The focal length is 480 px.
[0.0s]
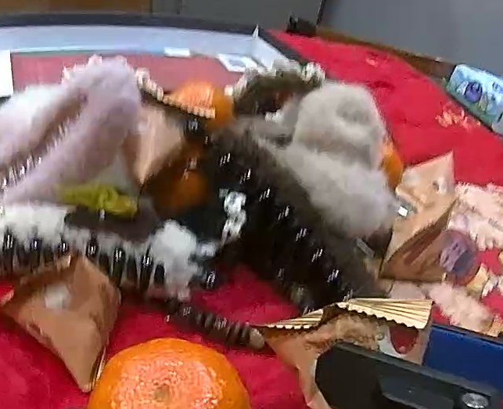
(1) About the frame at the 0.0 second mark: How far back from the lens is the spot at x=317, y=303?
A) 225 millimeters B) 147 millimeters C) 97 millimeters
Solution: A) 225 millimeters
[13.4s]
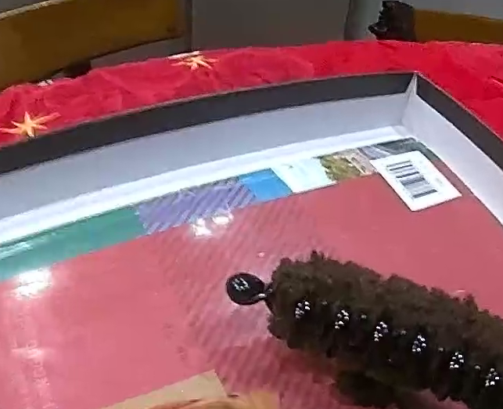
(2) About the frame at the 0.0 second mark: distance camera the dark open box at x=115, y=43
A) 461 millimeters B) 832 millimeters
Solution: A) 461 millimeters
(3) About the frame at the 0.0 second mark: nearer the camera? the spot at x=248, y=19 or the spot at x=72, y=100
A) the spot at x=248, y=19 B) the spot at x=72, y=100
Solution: B) the spot at x=72, y=100
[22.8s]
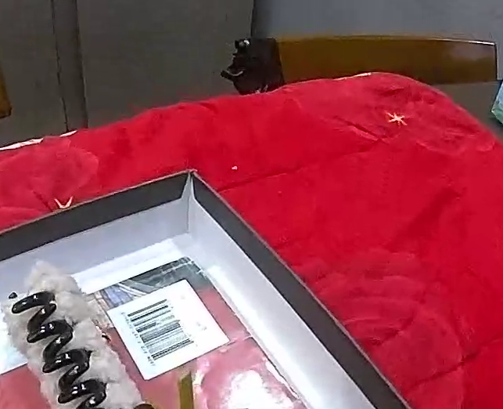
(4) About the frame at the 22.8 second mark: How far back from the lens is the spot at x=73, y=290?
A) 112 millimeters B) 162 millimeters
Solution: B) 162 millimeters
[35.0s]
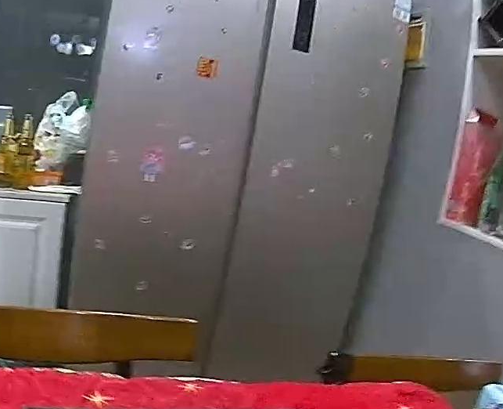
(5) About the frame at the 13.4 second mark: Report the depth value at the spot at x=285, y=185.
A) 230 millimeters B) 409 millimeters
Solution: A) 230 millimeters
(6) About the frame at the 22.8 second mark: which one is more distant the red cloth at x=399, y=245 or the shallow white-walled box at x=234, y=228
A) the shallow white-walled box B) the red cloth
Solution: B) the red cloth
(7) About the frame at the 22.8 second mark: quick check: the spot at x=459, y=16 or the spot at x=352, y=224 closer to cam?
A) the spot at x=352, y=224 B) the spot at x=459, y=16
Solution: A) the spot at x=352, y=224
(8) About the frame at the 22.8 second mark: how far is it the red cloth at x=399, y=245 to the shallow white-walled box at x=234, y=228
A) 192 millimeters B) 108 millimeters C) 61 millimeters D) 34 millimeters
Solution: B) 108 millimeters
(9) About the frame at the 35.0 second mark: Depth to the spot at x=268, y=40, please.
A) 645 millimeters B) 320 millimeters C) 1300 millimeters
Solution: C) 1300 millimeters
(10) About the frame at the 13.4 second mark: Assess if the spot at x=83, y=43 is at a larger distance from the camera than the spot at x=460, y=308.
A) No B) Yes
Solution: B) Yes
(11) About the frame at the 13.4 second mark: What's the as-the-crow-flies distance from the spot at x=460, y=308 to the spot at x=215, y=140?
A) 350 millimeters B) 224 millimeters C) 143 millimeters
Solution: C) 143 millimeters
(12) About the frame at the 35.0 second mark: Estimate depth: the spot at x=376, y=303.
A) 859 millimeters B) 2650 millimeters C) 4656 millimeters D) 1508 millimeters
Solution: D) 1508 millimeters
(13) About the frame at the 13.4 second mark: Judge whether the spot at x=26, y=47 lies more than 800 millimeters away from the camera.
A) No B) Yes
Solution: A) No
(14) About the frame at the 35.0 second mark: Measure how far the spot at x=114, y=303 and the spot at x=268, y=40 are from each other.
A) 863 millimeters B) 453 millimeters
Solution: A) 863 millimeters
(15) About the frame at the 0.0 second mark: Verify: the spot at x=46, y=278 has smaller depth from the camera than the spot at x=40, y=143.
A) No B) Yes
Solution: B) Yes
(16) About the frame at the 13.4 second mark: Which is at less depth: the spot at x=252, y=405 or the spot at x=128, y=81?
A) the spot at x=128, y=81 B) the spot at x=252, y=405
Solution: B) the spot at x=252, y=405
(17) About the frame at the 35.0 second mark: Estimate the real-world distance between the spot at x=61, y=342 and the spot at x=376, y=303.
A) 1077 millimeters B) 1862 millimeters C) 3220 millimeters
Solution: A) 1077 millimeters
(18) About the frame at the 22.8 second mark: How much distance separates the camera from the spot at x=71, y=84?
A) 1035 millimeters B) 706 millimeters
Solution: A) 1035 millimeters
